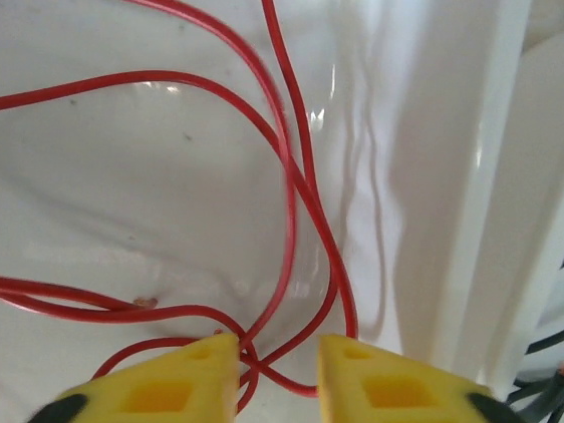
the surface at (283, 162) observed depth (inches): 5.0
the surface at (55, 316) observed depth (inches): 5.1
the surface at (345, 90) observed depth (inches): 4.8
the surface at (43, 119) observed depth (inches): 4.6
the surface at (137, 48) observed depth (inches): 4.5
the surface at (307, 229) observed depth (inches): 5.3
